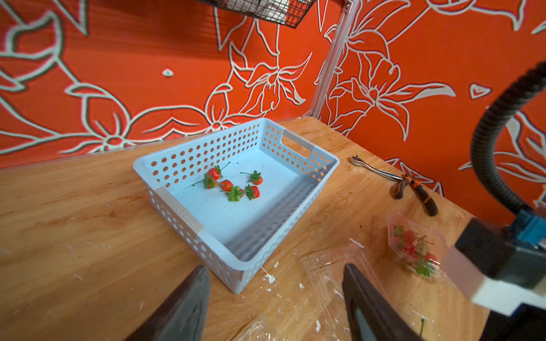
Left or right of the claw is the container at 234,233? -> left
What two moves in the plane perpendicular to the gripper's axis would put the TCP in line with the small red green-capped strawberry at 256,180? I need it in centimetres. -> left by 3.7 cm, then down by 11.1 cm
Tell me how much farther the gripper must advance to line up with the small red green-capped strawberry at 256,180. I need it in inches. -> 10.5 in
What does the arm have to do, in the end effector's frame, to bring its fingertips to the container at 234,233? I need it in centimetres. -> left by 6.5 cm, then down by 13.6 cm, then forward by 15.9 cm
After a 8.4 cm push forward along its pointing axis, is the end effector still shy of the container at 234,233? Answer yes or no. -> yes
